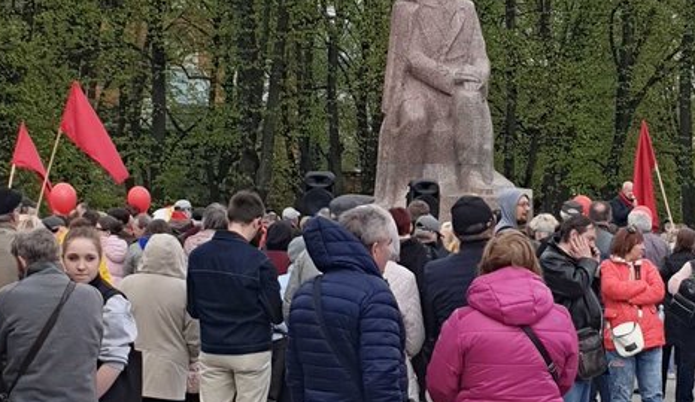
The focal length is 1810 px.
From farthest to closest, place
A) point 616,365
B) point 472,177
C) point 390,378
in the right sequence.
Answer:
point 472,177, point 616,365, point 390,378

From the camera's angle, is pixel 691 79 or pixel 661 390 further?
pixel 691 79

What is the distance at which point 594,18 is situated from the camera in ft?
132

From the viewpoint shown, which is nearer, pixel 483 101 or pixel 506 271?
pixel 506 271

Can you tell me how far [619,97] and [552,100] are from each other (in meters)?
3.30

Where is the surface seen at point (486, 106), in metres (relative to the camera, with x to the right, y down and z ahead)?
(1.62, -1.10, 21.03)

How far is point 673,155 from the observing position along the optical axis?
43.3 meters

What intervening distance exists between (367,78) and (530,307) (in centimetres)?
3022

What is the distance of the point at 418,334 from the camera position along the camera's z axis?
9425 mm

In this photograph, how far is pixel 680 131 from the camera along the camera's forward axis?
140ft

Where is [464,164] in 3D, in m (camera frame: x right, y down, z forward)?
(1.33, -0.42, 20.63)

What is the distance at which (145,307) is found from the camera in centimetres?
1189

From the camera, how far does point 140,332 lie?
1182cm

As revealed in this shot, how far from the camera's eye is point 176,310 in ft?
39.0

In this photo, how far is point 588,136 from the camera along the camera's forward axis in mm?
40220

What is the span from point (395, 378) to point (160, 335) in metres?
4.20

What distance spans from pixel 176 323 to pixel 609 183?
2990 centimetres

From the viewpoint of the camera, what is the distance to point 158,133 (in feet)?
127

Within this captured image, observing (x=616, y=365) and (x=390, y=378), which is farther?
(x=616, y=365)

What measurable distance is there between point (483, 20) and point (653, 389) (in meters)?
24.9

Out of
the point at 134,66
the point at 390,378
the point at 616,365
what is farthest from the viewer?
the point at 134,66

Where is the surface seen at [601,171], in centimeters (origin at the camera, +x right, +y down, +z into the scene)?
(577, -66, 4098)

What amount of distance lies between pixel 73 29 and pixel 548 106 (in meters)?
10.2
